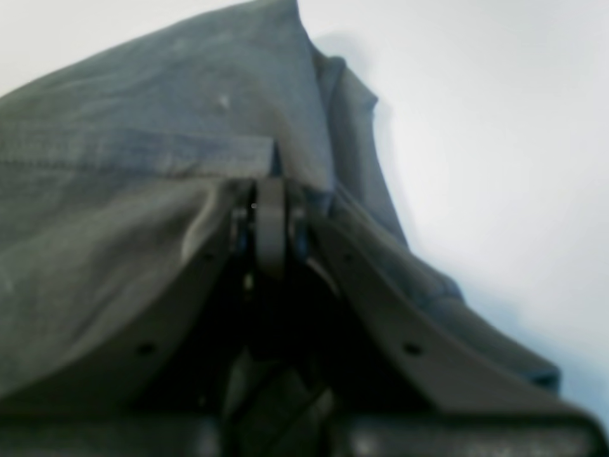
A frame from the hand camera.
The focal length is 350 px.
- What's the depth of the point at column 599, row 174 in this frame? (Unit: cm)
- 15.5 cm
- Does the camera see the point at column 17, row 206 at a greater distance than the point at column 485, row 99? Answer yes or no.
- No
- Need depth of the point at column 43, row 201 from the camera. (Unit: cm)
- 14.0 cm
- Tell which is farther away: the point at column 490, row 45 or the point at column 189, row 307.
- The point at column 490, row 45
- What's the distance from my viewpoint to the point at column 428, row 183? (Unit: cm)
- 15.6 cm
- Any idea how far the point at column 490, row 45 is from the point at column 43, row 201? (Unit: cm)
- 21.9 cm
